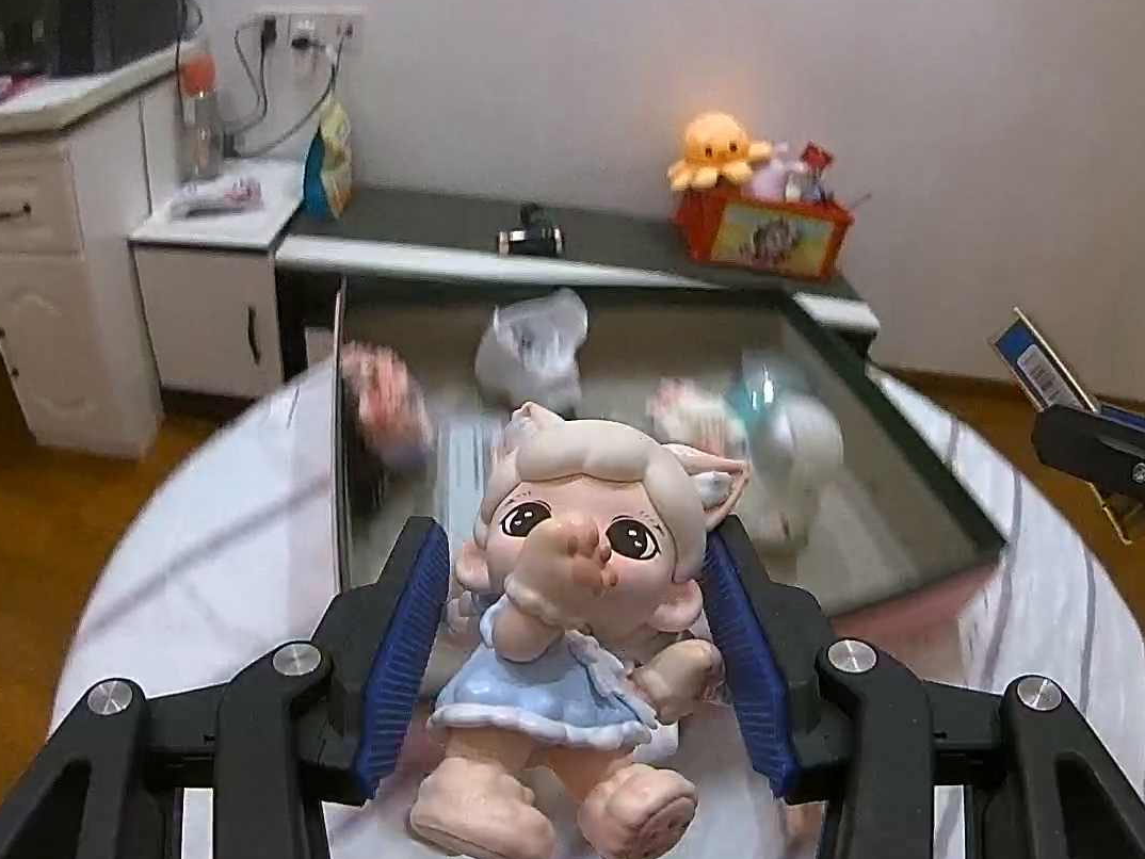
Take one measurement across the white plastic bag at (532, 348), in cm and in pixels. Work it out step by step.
True size ≈ 5.2 cm
Edges: (479, 344), (578, 353)
Size in the image = sqrt((578 - 479)^2 + (353 - 344)^2) = 99 px
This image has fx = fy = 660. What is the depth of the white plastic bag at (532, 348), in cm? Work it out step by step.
Depth = focal length * true size / size in the image = 660 * 5.2 / 99 = 34.7 cm
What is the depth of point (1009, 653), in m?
0.25
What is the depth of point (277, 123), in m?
1.25
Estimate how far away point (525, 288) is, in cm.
36.1
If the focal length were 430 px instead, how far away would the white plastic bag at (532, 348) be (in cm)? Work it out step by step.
Depth = focal length * true size / size in the image = 430 * 5.2 / 99 = 22.6 cm
